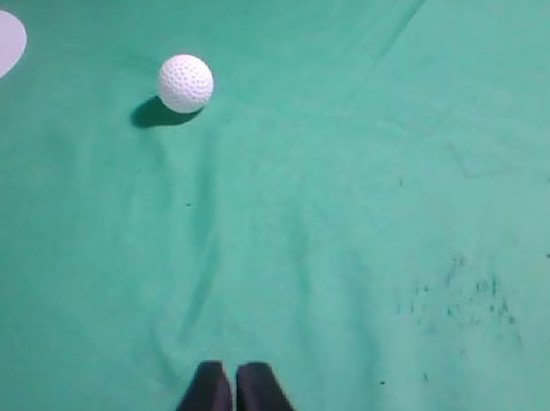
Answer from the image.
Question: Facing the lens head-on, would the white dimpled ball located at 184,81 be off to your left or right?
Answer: right

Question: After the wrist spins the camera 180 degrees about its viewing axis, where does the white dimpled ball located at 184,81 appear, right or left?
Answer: right

